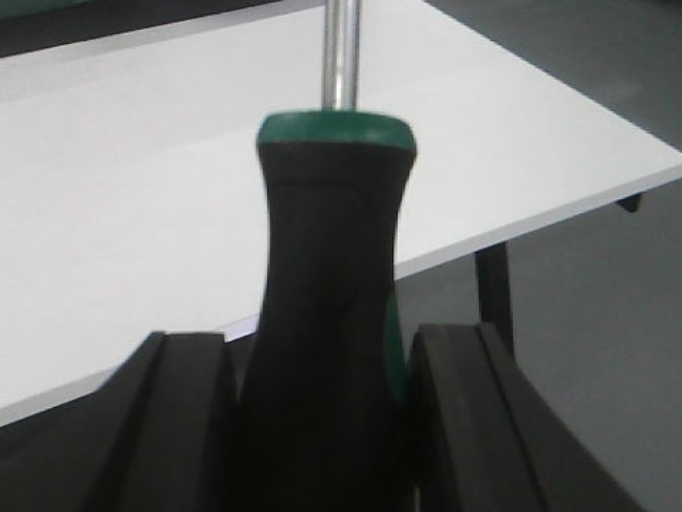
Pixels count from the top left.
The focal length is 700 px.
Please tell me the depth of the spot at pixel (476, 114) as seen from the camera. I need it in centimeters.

about 86.1 centimeters

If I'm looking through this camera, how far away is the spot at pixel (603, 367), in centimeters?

about 150.8 centimeters

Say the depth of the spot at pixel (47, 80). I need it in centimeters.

about 97.2 centimeters

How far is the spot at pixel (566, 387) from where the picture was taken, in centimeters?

about 147.4 centimeters

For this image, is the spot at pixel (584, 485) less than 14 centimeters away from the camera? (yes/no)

yes

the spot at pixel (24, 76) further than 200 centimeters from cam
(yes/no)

no

